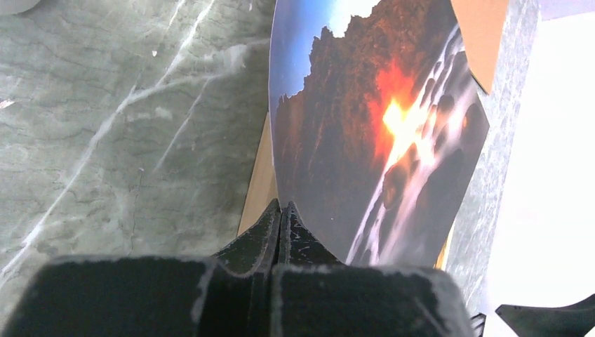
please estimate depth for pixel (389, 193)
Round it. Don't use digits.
Thirty centimetres
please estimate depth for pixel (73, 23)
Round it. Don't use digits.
Thirteen centimetres
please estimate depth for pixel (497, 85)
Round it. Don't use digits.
Fifty-four centimetres
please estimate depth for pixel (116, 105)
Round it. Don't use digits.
Fourteen centimetres
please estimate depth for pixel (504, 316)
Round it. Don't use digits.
Thirty-three centimetres
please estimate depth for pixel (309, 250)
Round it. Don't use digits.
Nine centimetres
